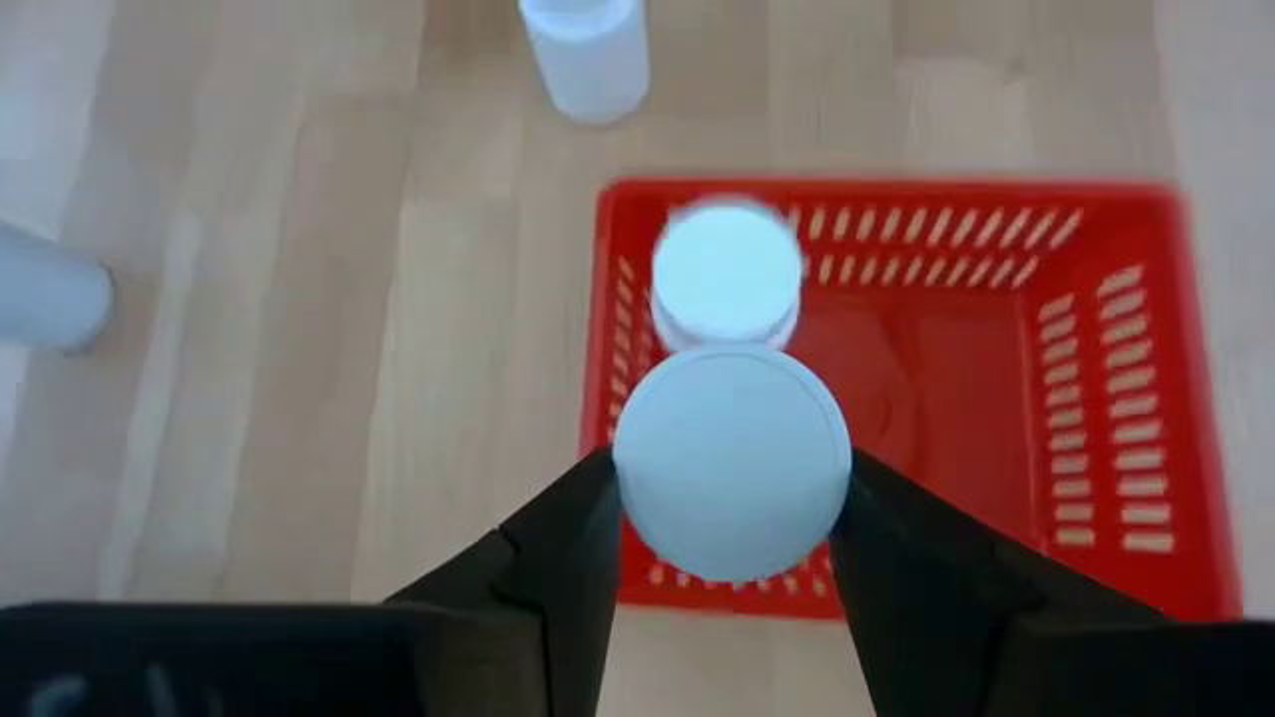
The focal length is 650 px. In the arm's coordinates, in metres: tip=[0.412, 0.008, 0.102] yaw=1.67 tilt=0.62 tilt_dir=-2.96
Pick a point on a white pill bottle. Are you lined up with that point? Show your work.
White pill bottle: pixel (732, 463)
Spot straight below the gripper: (703, 476)
Gap right in the picture ≈ 0.004 m
Gap up in the picture ≈ 0.000 m
Picture right, in the arm's axes = (cos(yaw), sin(yaw)) = (cos(1.67), sin(1.67)) = (-0.099, 0.995)
Picture up, in the arm's axes = (-sin(yaw), cos(yaw)) = (-0.995, -0.099)
Move = gap right × picture right + gap up × picture up = 0.004 × (-0.099, 0.995) + 0.000 × (-0.995, -0.099) = (0.000, 0.004) m
New position = tip + move = (0.412, 0.008) + (0.000, 0.004) = (0.412, 0.012) m
Distance to move = √(0.000² + 0.004²) = 0.004 m
Lined up (within 0.02 m)? 0.004 < 0.02, so yes
